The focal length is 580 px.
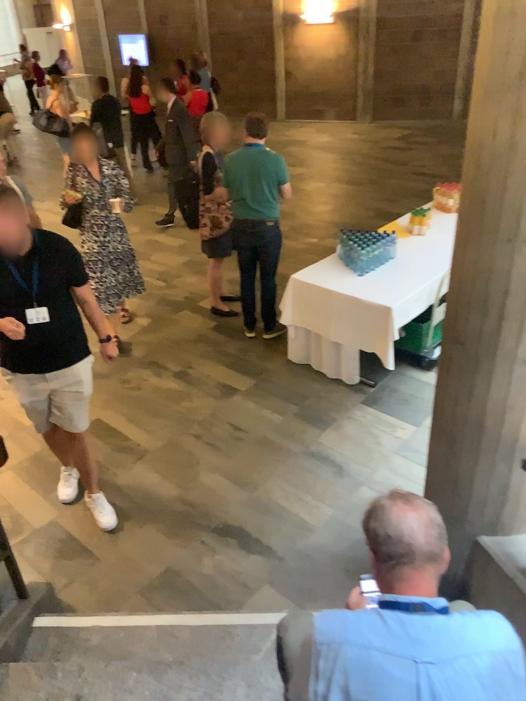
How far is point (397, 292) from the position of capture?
12.9 feet

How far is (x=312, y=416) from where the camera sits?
157 inches

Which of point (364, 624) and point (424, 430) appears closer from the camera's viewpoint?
point (364, 624)

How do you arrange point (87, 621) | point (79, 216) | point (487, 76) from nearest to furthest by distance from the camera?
point (487, 76) < point (87, 621) < point (79, 216)

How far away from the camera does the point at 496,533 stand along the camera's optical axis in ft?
7.75

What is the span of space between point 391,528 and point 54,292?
6.72 feet

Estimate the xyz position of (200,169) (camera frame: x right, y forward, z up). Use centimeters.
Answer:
(-51, 479, 143)

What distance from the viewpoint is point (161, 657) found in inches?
91.4

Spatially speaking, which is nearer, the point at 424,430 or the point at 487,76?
the point at 487,76

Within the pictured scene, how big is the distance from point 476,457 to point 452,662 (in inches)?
46.2

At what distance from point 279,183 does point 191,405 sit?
1766mm

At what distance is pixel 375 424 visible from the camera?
3881mm

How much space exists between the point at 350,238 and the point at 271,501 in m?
2.05

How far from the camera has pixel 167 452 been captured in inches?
147

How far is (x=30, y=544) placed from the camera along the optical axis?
3.11m

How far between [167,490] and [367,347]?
1.65 meters

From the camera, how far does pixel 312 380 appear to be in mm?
4355

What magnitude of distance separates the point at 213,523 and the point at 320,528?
1.93 feet

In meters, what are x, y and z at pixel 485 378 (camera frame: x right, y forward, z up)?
(0.79, 2.07, -0.12)

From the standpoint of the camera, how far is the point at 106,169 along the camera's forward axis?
4.57 m

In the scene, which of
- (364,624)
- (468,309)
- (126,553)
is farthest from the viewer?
(126,553)

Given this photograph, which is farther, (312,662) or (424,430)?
(424,430)

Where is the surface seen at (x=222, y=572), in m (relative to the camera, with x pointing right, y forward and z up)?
(-0.20, 2.93, -1.16)
